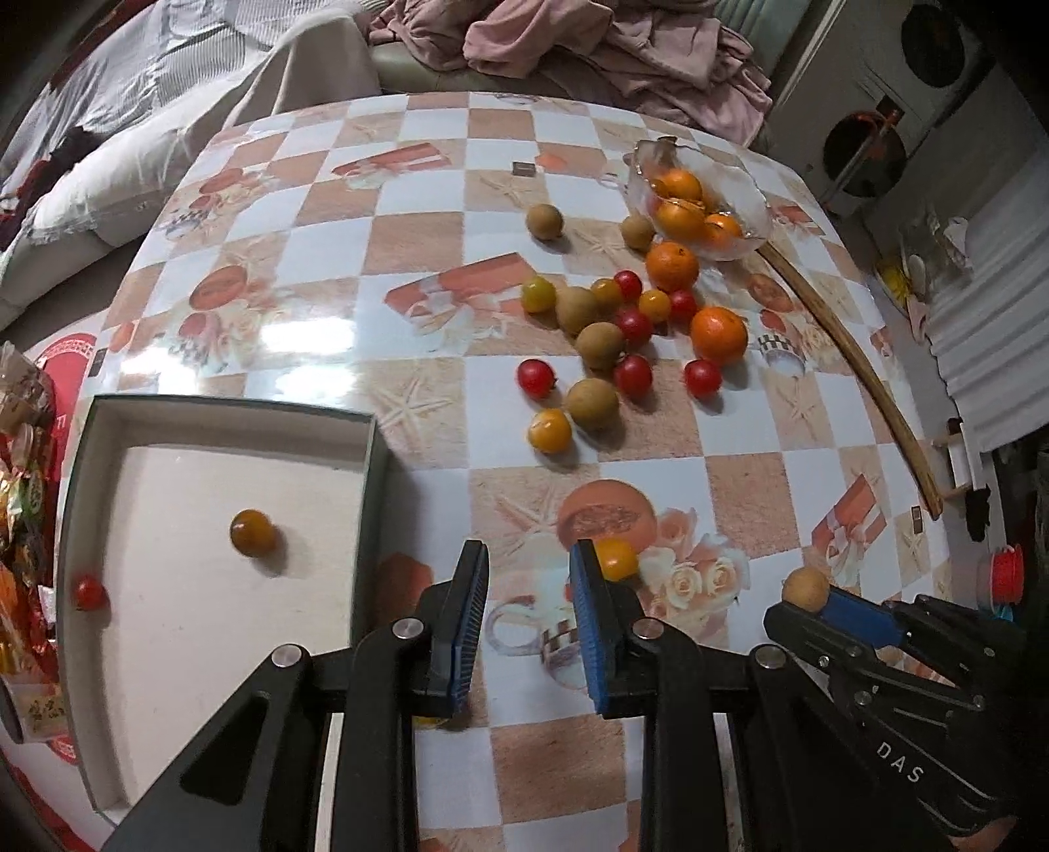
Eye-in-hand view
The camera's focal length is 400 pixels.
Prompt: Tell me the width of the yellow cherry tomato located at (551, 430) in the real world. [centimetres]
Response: 2.1

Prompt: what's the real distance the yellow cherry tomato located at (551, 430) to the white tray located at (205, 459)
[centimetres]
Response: 19.1

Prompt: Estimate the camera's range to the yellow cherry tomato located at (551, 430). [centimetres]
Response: 18.9

